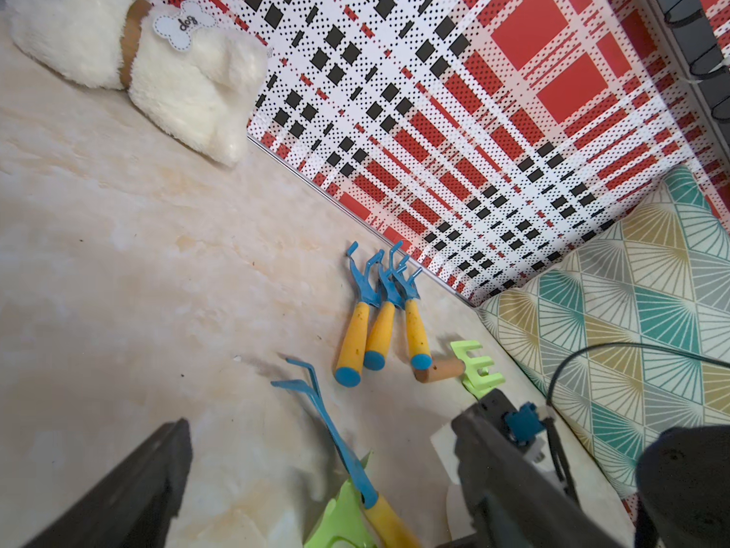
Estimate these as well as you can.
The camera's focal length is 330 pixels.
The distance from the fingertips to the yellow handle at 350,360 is 0.230 m.
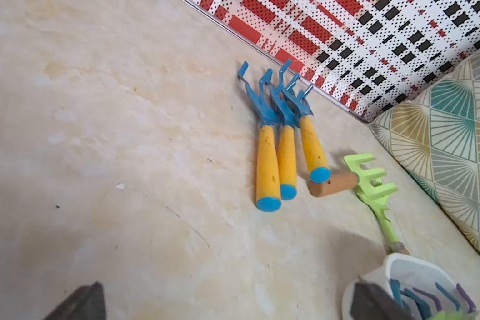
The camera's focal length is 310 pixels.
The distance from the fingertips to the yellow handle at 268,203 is 0.220 m.
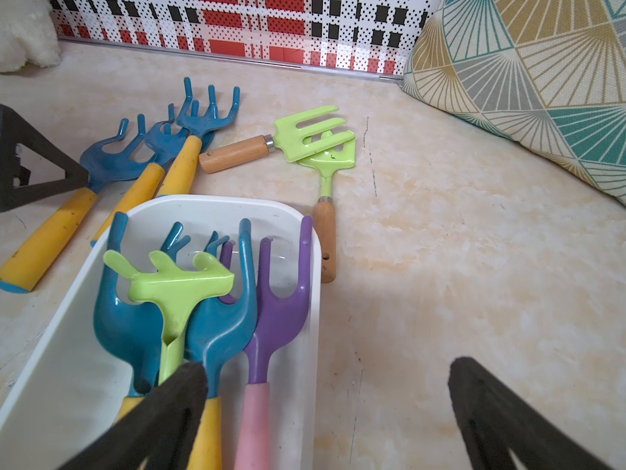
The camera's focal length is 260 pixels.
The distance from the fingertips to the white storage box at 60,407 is 0.185 m.
